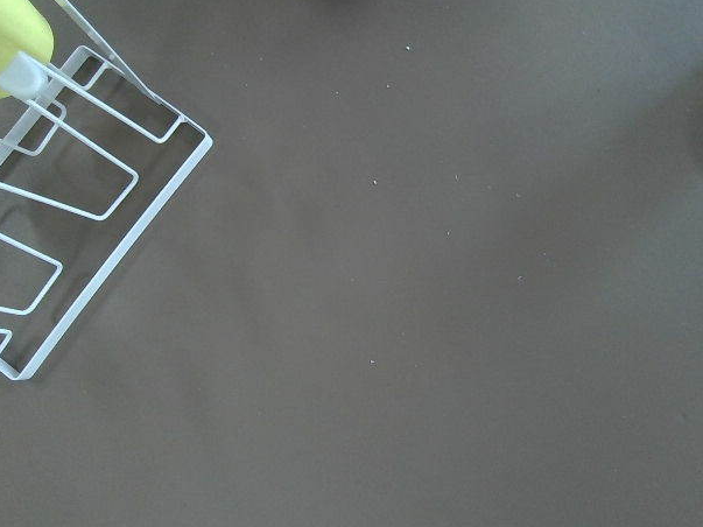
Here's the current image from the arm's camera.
1. From the camera, how far is point (517, 472)?
[A] 72.6 cm
[B] 36.4 cm
B
2. From the camera, how far is point (121, 253)?
[A] 63.8 cm
[B] 39.9 cm
B
3. From the camera, how far is point (545, 8)?
[A] 41.8 cm
[B] 73.7 cm
A
4. From the camera, how far is point (669, 506)?
[A] 35.6 cm
[B] 69.0 cm
A
5. From the camera, how far is point (341, 157)?
[A] 40.4 cm
[B] 19.0 cm
[C] 8.9 cm
A
